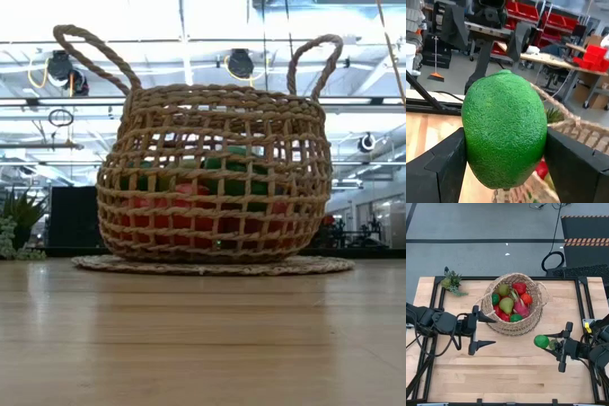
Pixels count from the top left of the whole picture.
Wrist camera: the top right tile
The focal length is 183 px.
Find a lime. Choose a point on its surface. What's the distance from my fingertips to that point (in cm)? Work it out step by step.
Where the fingertips would meet: at (503, 133), depth ≈ 10.9 cm
Lime: at (503, 128), depth ≈ 8.7 cm
Ahead = object depth - fingertip depth = 8.7 - 10.9 = -2.2 cm
Right of the fingertips ≈ -0.2 cm
Down from the fingertips ≈ -0.6 cm
Straight-line distance = √(ahead² + right² + down²) = √((-2.2)² + (-0.2)² + (-0.6)²) = 2.3 cm
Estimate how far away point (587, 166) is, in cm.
6.3
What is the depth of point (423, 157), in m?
0.067
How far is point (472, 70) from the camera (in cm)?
373.8
